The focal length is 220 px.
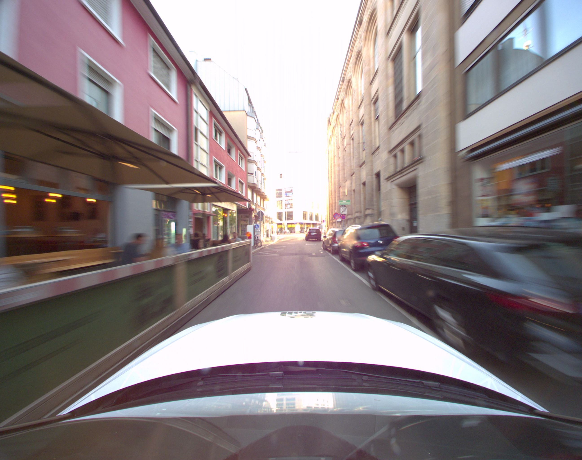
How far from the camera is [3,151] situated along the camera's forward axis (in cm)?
324

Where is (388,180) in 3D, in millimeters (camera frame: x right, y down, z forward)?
(5396, -2770, 12617)

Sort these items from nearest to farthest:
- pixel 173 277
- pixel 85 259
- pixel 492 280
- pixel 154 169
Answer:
pixel 492 280
pixel 173 277
pixel 154 169
pixel 85 259

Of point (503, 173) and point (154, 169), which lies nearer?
point (154, 169)

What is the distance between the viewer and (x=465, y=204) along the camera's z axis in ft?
24.2

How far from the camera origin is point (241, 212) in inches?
1106

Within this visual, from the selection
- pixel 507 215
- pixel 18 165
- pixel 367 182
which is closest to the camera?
pixel 18 165

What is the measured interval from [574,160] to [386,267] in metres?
8.87

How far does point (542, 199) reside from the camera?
7305 millimetres

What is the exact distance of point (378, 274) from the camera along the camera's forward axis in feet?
16.3

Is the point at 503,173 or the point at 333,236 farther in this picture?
the point at 333,236

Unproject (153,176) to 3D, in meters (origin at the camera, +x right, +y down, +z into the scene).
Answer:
(-3.27, -1.19, 5.03)

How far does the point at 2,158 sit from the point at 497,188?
13668 millimetres

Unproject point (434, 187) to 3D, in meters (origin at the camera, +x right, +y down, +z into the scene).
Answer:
(5.32, -1.55, 8.32)

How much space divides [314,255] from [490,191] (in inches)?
328

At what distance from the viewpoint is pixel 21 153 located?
134 inches

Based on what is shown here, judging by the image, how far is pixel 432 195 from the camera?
27.9 feet

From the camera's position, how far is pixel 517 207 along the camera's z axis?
6.89 m

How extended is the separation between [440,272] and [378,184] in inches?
593

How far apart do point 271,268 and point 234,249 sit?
2360 millimetres

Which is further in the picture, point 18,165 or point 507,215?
point 507,215

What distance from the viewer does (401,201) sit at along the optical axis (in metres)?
11.9

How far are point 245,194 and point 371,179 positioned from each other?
1382cm
